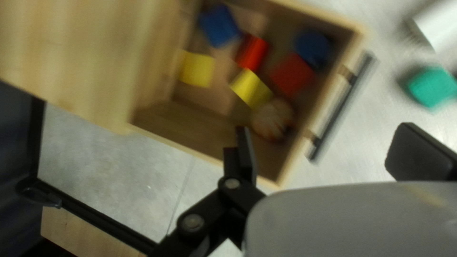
Operator: To put the blue block at (216, 21) at the red block at (292, 75), which way in the frame must it move? Answer with up or down.
Robot: down
Operator: which direction does the blue block at (216, 21) need to be dragged to reach the handle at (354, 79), right or left?
Robot: right
Operator: Going by the photo, to move the blue block at (216, 21) to where the red block at (292, 75) is, would you go right or left?
Robot: right
Operator: Would the gripper, opening to 0.082 m, be too small for the red block at (292, 75)?
Robot: no
Operator: If the robot picked up the handle and carried it over to the blue block at (216, 21), would it move up or down in the image?
Robot: up
